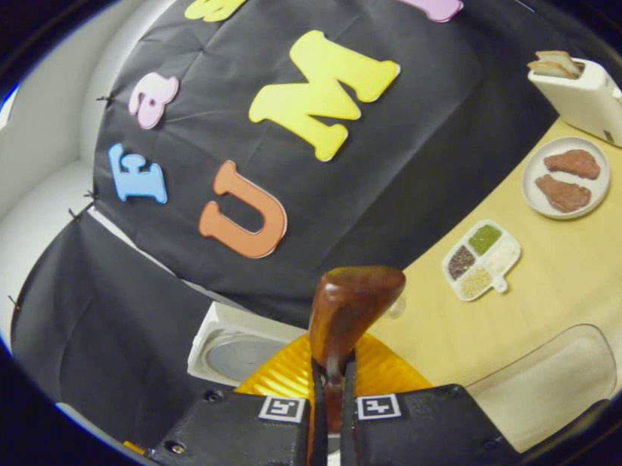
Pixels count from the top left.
The distance from the camera to point (193,157) comes out to 68.1 centimetres.
A straight line from point (280,376) to point (313,277) would be 70.9 centimetres long.
Of the pair point (200,319) and point (269,200), the one farther out is point (200,319).
The image puts point (330,51) at a depth of 45.9 centimetres.
Of the pair point (280,376) and point (172,337), the one farther out is point (172,337).
